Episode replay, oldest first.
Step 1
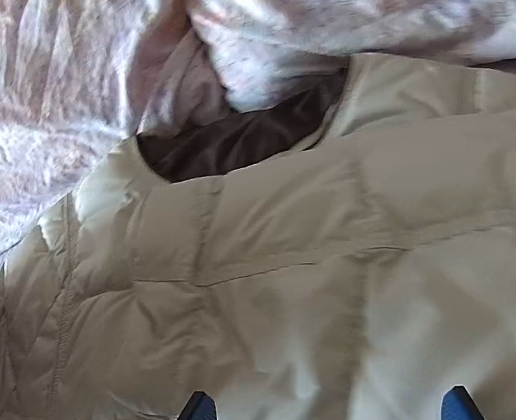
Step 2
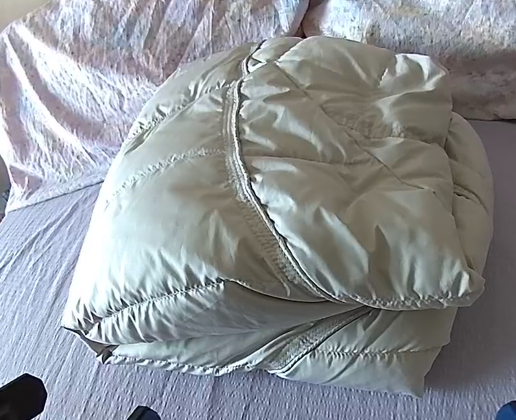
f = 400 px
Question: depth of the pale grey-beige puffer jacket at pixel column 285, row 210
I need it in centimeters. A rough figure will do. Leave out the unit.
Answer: 20

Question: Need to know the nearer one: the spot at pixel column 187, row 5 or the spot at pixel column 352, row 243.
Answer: spot at pixel column 352, row 243

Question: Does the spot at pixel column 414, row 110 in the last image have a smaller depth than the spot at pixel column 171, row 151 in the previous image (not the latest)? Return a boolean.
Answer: True

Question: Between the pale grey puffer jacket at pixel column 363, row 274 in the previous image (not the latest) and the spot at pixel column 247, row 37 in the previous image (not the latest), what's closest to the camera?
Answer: pale grey puffer jacket at pixel column 363, row 274 in the previous image (not the latest)

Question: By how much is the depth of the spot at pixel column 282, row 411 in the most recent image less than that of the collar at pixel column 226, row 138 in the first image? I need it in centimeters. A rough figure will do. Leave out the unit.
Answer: 5

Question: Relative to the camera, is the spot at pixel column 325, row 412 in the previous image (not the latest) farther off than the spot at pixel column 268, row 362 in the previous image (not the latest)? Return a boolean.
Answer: False

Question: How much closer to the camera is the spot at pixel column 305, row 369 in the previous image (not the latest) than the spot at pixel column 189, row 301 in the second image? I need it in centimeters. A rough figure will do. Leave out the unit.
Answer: 6

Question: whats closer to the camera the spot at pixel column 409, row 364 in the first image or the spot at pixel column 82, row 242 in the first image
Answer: spot at pixel column 409, row 364 in the first image

